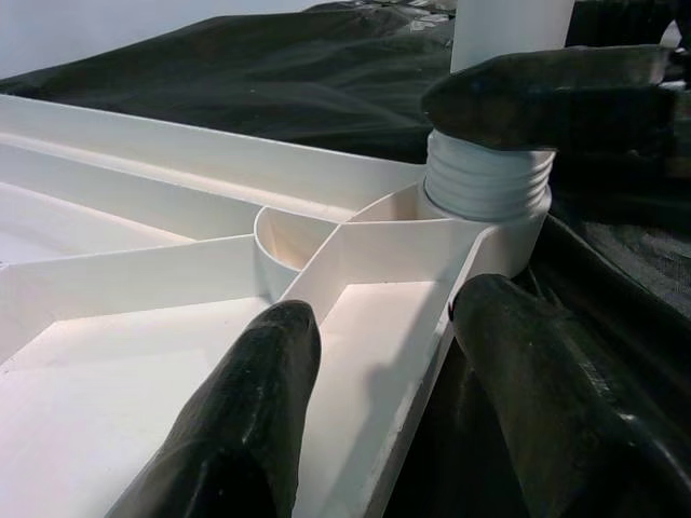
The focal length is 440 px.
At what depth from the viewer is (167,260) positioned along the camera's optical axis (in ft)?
0.57

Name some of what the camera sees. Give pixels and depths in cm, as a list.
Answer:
- ribbed collar (486, 186): 16.0 cm

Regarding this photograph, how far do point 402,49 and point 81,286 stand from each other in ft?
1.14

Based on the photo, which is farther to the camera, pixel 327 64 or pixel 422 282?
pixel 327 64

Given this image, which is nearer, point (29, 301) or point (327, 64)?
point (29, 301)

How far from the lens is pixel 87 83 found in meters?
0.39

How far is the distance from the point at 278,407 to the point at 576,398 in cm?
4.3

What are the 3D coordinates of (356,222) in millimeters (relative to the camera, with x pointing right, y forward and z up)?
(2, 175, 15)

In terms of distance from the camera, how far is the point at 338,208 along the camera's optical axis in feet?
0.74

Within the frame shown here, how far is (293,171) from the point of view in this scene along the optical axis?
0.23 metres

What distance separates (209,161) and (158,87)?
0.18m

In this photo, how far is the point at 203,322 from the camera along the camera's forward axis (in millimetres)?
174

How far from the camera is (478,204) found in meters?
0.17

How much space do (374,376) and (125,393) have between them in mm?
87

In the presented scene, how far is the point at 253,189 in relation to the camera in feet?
0.80

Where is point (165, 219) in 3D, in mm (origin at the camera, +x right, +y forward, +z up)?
(-99, 232, 22)

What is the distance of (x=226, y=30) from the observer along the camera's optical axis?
467mm

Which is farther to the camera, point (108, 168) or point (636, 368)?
point (108, 168)
